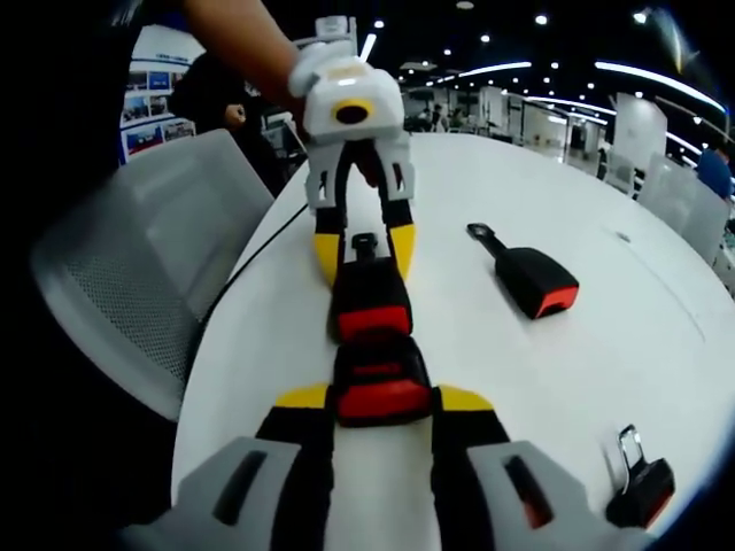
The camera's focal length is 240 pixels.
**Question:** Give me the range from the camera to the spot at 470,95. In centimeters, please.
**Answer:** 442.0 cm.

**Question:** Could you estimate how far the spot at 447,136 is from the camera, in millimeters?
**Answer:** 1295 mm.

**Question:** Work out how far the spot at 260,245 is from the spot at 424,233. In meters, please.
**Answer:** 0.206 m.

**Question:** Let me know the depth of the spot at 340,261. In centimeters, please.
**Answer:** 20.2 cm.

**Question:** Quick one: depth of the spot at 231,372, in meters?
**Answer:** 0.142 m.

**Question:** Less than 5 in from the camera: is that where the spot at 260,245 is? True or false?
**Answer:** False.

